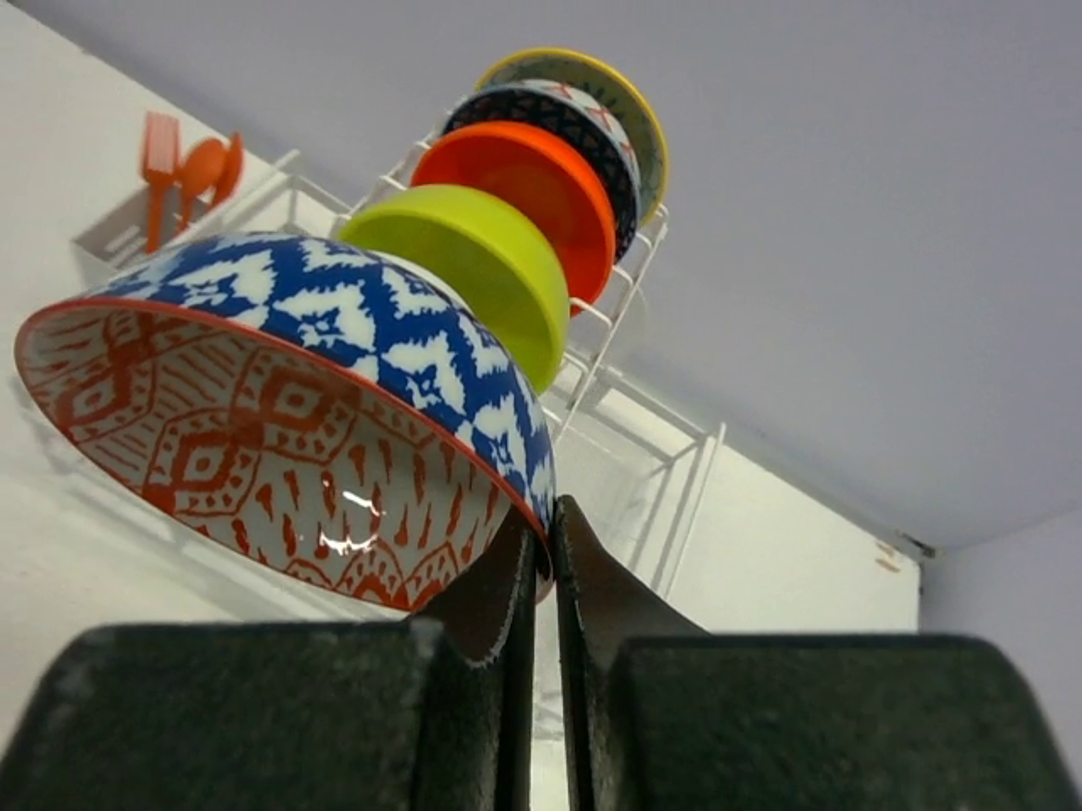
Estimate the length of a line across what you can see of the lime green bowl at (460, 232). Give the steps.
True size ~ 8.9 cm
Edge pixels: (393, 197), (567, 331)
Size in pixels = sqrt((567 - 393)**2 + (331 - 197)**2) = 220 px
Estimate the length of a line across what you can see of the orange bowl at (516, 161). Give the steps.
True size ~ 9.8 cm
Edge pixels: (448, 134), (614, 251)
Size in pixels = sqrt((614 - 448)**2 + (251 - 134)**2) = 203 px
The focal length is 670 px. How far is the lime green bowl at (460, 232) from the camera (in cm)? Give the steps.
Distance from the camera = focal length * true size / size in pixels = 670 * 8.9 / 220 = 27.1 cm
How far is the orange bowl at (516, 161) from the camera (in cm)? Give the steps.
Distance from the camera = focal length * true size / size in pixels = 670 * 9.8 / 203 = 32.3 cm
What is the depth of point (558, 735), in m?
0.51
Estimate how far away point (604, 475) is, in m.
0.63
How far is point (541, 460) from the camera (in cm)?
13.4
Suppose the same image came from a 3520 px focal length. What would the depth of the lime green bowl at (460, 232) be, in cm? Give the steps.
Distance from the camera = focal length * true size / size in pixels = 3520 * 8.9 / 220 = 142.4 cm
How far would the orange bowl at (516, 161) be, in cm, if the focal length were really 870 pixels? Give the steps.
Distance from the camera = focal length * true size / size in pixels = 870 * 9.8 / 203 = 42.0 cm
